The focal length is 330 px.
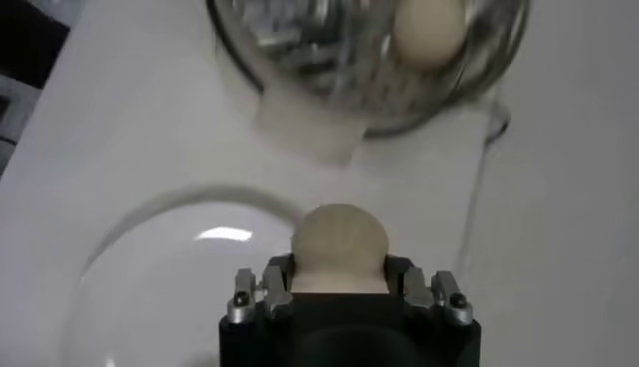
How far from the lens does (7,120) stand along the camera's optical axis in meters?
0.75

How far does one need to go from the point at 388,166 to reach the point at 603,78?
483 millimetres

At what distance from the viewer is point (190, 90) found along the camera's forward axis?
415 mm

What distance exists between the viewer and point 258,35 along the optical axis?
0.30m

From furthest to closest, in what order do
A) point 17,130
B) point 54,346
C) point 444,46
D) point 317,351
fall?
point 17,130
point 54,346
point 444,46
point 317,351

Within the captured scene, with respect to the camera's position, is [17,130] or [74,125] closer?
[74,125]

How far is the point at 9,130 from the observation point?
0.75 metres

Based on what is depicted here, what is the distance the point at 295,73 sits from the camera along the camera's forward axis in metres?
0.30

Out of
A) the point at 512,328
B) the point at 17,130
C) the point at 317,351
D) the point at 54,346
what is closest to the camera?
the point at 317,351

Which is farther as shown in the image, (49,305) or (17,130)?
(17,130)

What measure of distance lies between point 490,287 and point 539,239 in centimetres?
12.7

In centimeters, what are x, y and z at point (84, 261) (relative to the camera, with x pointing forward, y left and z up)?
(37.0, 27.3, -8.8)

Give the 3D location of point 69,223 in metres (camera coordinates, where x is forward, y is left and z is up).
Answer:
(0.369, 0.289, -0.044)

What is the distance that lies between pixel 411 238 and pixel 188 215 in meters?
0.31

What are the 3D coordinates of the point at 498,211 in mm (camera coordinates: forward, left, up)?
(529, -285, -44)

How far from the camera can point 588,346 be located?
56.0 centimetres

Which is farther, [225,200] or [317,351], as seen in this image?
[225,200]

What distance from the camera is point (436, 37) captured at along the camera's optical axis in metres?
0.31

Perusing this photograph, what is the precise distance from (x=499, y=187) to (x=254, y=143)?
39.6cm

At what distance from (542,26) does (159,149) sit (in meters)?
0.66

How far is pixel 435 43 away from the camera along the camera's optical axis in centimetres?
30.9

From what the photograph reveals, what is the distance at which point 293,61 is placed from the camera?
0.999 feet

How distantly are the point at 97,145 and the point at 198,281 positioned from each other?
0.20 meters
